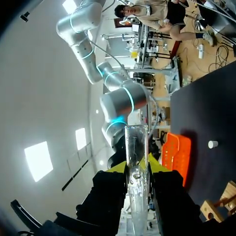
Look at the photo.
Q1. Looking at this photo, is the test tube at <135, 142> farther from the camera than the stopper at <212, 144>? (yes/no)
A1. No

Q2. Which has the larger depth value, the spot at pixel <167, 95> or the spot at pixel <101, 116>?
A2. The spot at pixel <101, 116>

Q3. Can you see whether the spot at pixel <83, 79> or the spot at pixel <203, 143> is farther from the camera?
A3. The spot at pixel <83, 79>

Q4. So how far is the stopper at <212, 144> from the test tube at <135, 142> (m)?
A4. Roughly 0.25m

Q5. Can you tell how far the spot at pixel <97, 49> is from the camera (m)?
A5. Roughly 4.03m

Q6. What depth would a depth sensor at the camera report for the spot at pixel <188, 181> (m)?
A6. Roughly 0.32m

